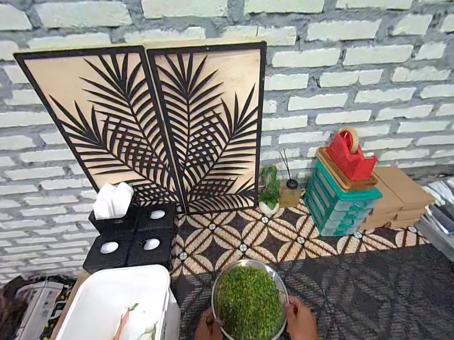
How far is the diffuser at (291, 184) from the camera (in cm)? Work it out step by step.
Opposite edges: (284, 149), (284, 207)
Actual size ≈ 23.6 cm
Size in pixels = 207 - 149 = 58 px
Focal length ≈ 190 px
Distance from the camera = focal length · actual size / size in pixels = 190 · 23.6 / 58 = 77.3 cm
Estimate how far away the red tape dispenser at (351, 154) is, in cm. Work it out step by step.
Opposite edges: (334, 135), (370, 177)
Actual size ≈ 17.5 cm
Size in pixels = √((370 - 334)² + (177 - 135)²) = 55 px
Distance from the camera = focal length · actual size / size in pixels = 190 · 17.5 / 55 = 60.5 cm
